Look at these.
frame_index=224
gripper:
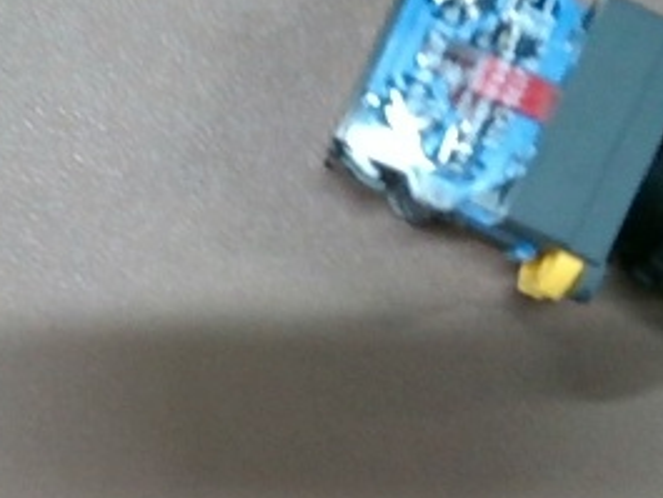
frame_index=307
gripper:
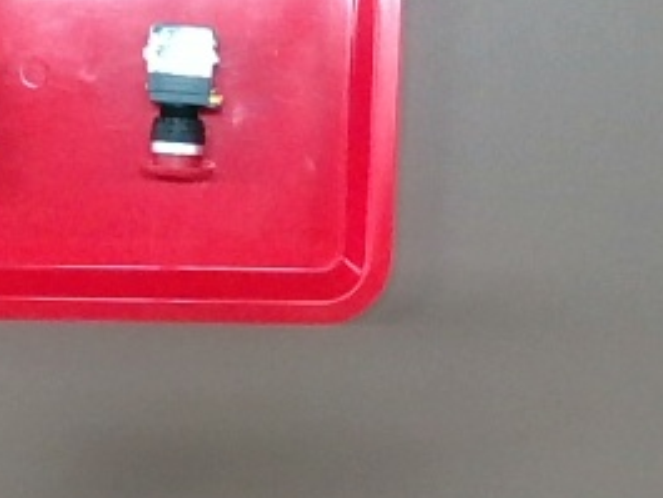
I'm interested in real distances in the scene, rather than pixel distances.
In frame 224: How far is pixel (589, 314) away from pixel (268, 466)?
around 2.3 inches
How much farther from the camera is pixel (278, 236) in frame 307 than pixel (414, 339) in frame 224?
15.5 inches
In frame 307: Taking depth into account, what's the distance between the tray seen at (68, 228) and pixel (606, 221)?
around 12.0 inches
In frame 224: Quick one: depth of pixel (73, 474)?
around 5.9 inches
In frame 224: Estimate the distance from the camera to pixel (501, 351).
around 6.3 inches
